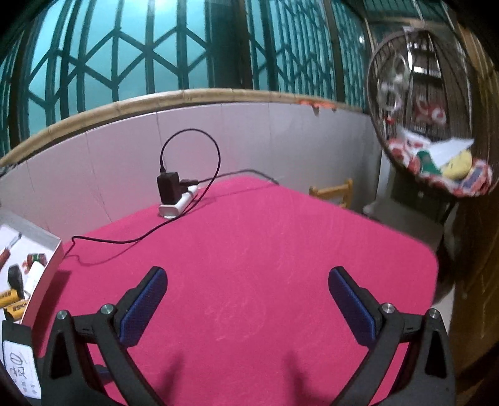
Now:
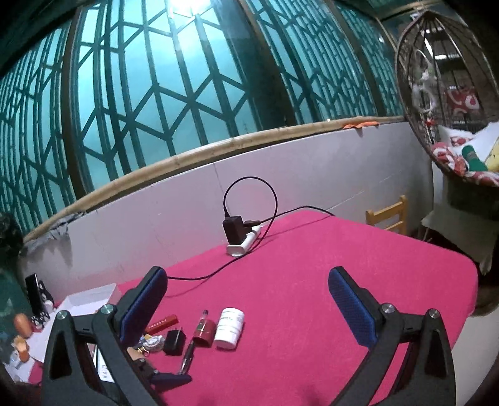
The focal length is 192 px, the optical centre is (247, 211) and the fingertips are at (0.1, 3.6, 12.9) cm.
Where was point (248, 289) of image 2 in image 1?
[187, 257]
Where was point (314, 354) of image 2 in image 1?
[275, 337]
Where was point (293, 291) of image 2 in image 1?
[241, 262]
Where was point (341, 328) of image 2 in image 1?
[302, 306]
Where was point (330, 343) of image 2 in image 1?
[292, 324]
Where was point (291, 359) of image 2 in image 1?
[249, 342]
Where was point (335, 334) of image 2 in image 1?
[297, 313]
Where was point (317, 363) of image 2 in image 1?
[279, 347]
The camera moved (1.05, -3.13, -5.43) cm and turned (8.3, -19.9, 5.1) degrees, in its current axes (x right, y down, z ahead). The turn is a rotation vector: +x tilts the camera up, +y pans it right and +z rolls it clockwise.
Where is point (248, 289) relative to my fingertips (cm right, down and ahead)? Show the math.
In image 1: (187, 257)
Lens distortion: too large to triangulate
Estimated depth: about 35.3 cm
Right of the camera: about 0.1 cm
Down from the camera: about 15.4 cm
From the fingertips = (right, down, depth) - fingertips = (0.1, 15.4, 35.3) - (0.1, 3.6, 12.9) = (0.0, 11.8, 22.4) cm
Would closing now pinch that exact spot? no
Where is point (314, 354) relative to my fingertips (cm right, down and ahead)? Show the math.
In image 1: (275, 337)
Lens distortion: too large to triangulate
Estimated depth: about 18.1 cm
Right of the camera: about 8.5 cm
Down from the camera: about 18.1 cm
From the fingertips = (right, down, depth) - fingertips = (8.5, 18.1, 18.1) - (0.1, 3.6, 12.9) = (8.4, 14.5, 5.2) cm
Would closing now pinch that exact spot? no
